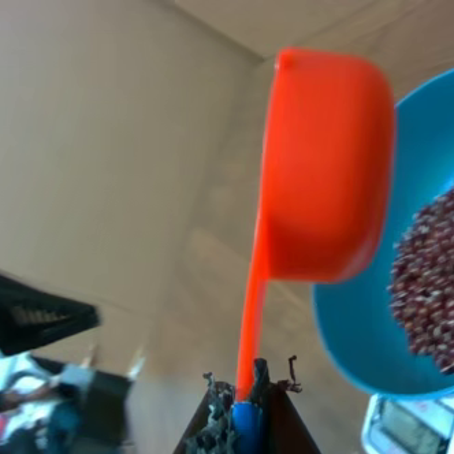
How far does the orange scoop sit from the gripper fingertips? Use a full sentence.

The separation between the fingertips and the orange scoop measures 60 mm.

